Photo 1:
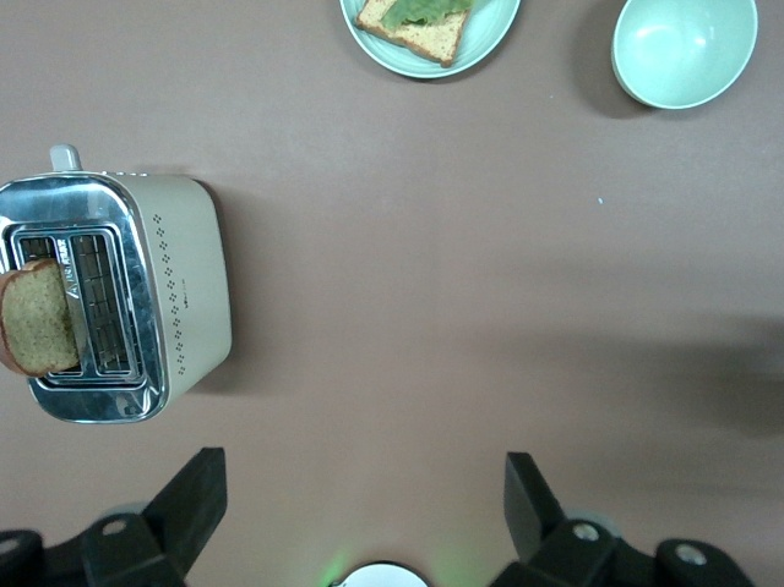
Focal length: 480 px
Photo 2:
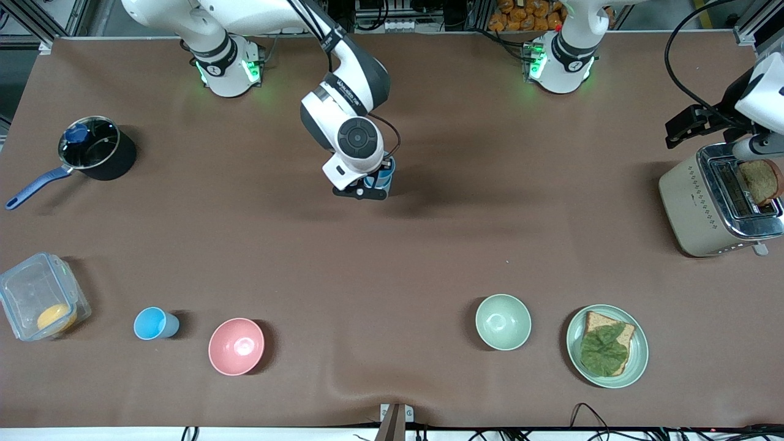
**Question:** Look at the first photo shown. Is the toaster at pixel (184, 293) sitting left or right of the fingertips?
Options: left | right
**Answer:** left

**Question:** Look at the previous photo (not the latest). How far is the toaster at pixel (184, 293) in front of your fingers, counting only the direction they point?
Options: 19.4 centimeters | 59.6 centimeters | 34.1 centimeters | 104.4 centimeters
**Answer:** 34.1 centimeters

